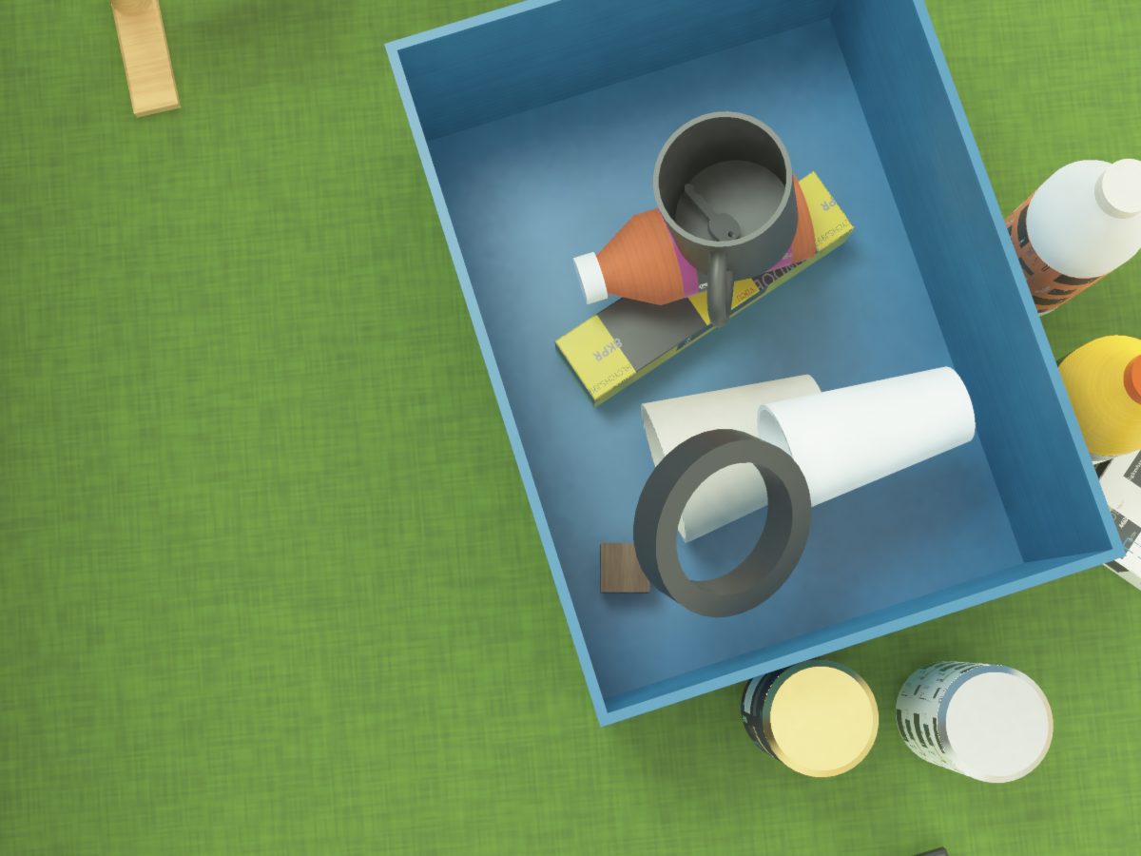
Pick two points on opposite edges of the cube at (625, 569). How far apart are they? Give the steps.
True span ≈ 3.1 cm
Opposite edges: (625, 543), (625, 593)
Span in pixels = 593 - 543 = 50 px
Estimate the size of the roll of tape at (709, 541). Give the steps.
True span ≈ 10.0 cm
Opposite edges: (672, 599), (772, 444)
Span in pixels = √((772 - 672)² + (599 - 444)²) = 184 px
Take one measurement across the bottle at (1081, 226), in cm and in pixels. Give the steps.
True span ≈ 6.4 cm
Opposite edges: (1049, 178), (1111, 270)
Span in pixels = √((1111 - 1049)² + (270 - 178)²) = 111 px
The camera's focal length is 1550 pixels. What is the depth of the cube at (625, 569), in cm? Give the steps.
Distance from the camera = focal length · true span / span in pixels = 1550 · 3.1 / 50 = 96.1 cm
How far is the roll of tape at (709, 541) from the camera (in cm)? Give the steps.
Distance from the camera = focal length · true span / span in pixels = 1550 · 10.0 / 184 = 84.2 cm
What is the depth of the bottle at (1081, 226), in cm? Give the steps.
Distance from the camera = focal length · true span / span in pixels = 1550 · 6.4 / 111 = 89.4 cm
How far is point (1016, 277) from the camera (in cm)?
86.1
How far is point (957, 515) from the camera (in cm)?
101.1
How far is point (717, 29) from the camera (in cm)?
100.8
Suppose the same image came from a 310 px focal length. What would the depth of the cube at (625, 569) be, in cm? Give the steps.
Distance from the camera = focal length · true span / span in pixels = 310 · 3.1 / 50 = 19.2 cm
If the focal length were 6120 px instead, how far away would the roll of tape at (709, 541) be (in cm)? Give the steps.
Distance from the camera = focal length · true span / span in pixels = 6120 · 10.0 / 184 = 332.6 cm
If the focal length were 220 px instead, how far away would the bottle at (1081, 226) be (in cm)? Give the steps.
Distance from the camera = focal length · true span / span in pixels = 220 · 6.4 / 111 = 12.7 cm
